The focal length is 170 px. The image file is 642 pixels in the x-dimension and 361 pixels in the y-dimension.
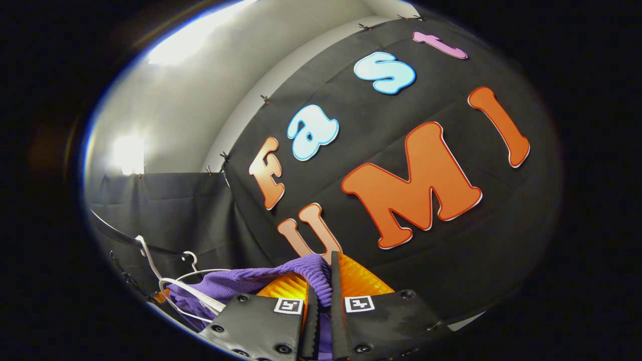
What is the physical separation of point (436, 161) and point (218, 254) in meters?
1.05

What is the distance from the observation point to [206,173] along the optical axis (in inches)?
36.46

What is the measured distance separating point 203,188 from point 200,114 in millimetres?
1419

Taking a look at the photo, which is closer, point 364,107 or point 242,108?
point 364,107

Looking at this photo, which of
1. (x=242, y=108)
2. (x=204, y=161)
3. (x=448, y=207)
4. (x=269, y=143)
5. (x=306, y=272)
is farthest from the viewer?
(x=204, y=161)

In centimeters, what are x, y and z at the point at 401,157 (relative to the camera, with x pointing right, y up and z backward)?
(22.8, 8.9, -42.1)

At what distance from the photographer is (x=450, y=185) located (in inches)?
13.63

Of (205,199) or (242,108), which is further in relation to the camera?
(242,108)

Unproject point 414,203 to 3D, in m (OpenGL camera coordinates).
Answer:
(0.263, -0.061, -0.405)

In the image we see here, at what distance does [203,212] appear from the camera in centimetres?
74.7

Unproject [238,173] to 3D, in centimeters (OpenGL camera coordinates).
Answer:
(-52.9, 8.1, -91.9)

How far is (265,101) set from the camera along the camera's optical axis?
2.672 ft

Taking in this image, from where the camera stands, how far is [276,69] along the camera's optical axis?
136.1 cm

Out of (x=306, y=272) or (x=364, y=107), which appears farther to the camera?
(x=364, y=107)

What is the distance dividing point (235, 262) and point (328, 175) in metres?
0.72

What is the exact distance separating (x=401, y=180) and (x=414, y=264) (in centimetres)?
33.7

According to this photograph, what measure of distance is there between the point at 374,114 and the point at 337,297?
53.7 centimetres

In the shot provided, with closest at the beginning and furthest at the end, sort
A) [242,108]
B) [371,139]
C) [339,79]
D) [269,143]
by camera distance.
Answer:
[371,139] < [339,79] < [269,143] < [242,108]

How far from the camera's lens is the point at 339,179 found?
534 mm

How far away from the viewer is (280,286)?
0.09 metres

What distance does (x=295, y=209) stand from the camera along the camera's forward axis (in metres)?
0.65

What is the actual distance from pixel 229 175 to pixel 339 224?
2.819ft

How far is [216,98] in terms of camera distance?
1.40 m
